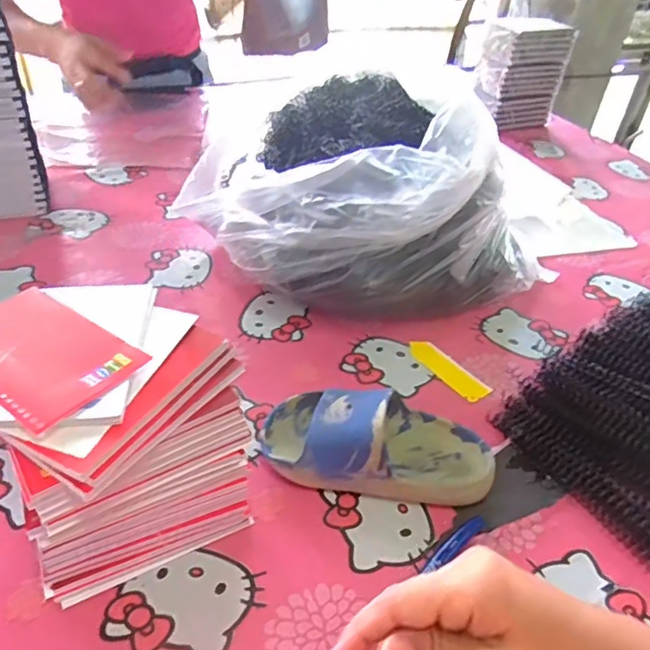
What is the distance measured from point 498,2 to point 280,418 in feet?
7.166

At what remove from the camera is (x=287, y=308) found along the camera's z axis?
604 mm

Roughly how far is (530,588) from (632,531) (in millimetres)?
206

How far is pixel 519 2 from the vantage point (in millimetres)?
2059

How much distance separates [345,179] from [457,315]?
194 mm

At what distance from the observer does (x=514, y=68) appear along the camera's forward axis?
1.004 metres

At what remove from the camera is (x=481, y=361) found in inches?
22.18

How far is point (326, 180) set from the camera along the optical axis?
52.4cm

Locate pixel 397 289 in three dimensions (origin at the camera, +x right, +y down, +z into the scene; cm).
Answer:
(6.9, -3.4, 54.1)

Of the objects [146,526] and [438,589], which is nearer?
[438,589]

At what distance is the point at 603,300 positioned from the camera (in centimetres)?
66.5

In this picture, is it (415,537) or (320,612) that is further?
(415,537)

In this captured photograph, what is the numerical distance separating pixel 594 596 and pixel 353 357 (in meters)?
0.275

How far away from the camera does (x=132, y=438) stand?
1.077ft

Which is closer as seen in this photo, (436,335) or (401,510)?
(401,510)

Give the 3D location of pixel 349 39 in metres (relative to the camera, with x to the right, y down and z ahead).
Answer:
(0.085, -0.997, 1.995)

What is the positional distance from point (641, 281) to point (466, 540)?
46.3 cm

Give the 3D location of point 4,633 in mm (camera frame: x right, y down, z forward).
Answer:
(-194, 186, 346)

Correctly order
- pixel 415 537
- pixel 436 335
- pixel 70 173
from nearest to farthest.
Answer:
pixel 415 537
pixel 436 335
pixel 70 173

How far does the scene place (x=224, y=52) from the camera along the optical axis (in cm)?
177.7

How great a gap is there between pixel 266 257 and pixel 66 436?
11.16 inches

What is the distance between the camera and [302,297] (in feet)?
1.879

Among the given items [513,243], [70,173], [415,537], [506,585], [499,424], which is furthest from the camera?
[70,173]
